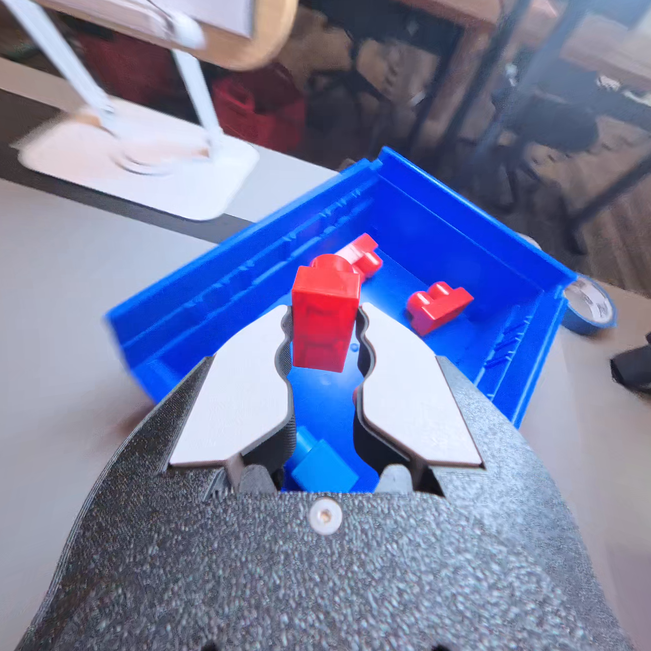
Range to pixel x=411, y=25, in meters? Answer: Depth: 1.033 meters.
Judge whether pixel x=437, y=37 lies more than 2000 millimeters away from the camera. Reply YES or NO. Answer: NO.
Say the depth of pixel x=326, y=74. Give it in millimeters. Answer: 1842 millimeters.
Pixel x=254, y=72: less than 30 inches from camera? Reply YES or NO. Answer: NO.
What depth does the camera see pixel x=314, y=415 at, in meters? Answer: Looks like 0.240 meters.
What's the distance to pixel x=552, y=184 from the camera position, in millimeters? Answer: 1997 millimeters from the camera.
